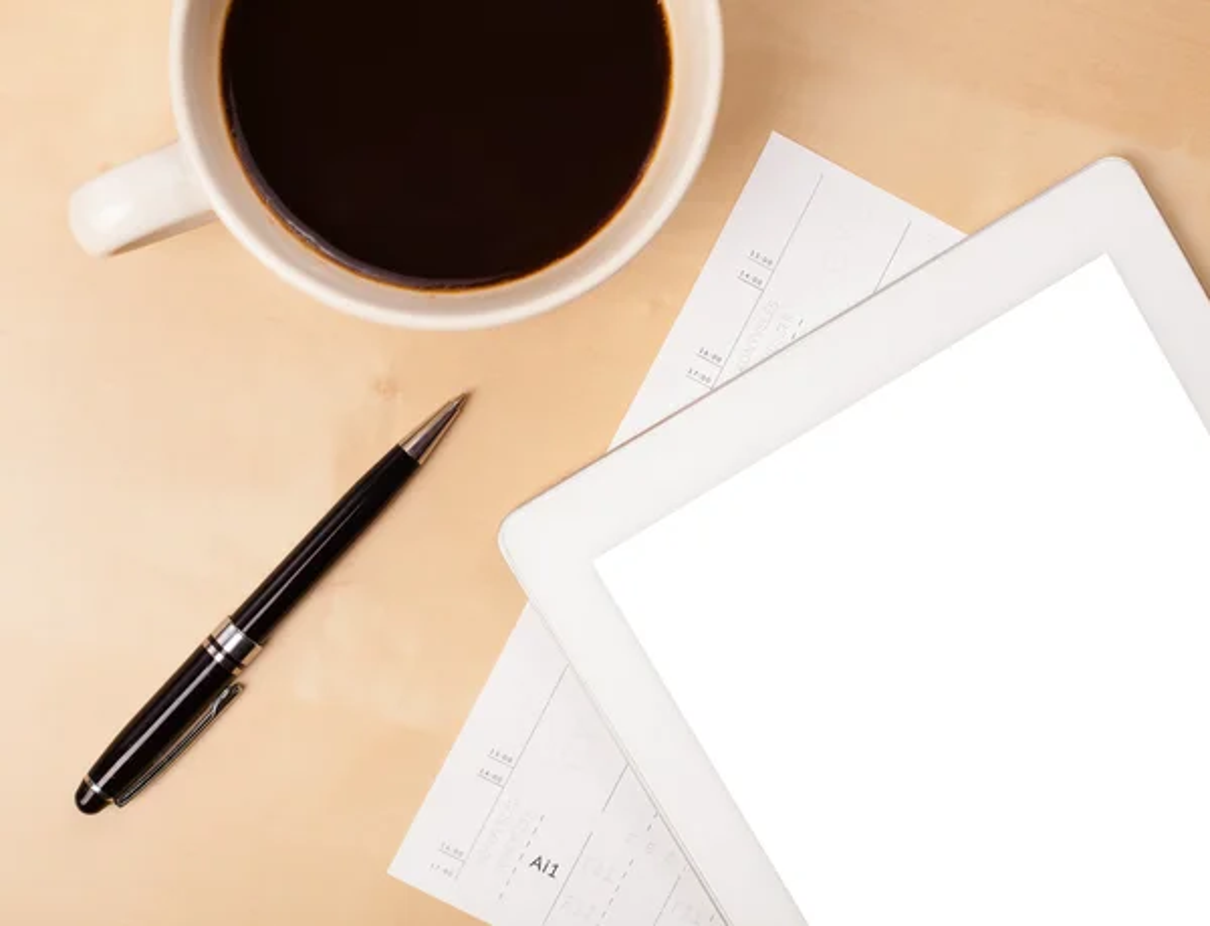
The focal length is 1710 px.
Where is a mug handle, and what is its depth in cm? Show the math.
Pixel: (140, 204)
Edges: (71, 228), (200, 180)
Size in pixels = √((200 − 71)² + (228 − 180)²) = 138 px
Actual size ≈ 2.9 cm
Distance from the camera = focal length × actual size ÷ size in pixels = 1710 × 2.9 ÷ 138 = 35.9 cm
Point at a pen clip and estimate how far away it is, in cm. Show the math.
Pixel: (182, 743)
Edges: (117, 805), (240, 684)
Size in pixels = √((240 − 117)² + (805 − 684)²) = 173 px
Actual size ≈ 4.4 cm
Distance from the camera = focal length × actual size ÷ size in pixels = 1710 × 4.4 ÷ 173 = 43.5 cm
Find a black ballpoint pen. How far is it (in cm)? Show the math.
Pixel: (249, 630)
Edges: (83, 812), (462, 396)
Size in pixels = √((462 − 83)² + (812 − 396)²) = 563 px
Actual size ≈ 14.1 cm
Distance from the camera = focal length × actual size ÷ size in pixels = 1710 × 14.1 ÷ 563 = 42.8 cm
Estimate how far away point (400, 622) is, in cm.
43.4
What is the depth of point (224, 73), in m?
0.377
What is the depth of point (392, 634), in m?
0.434
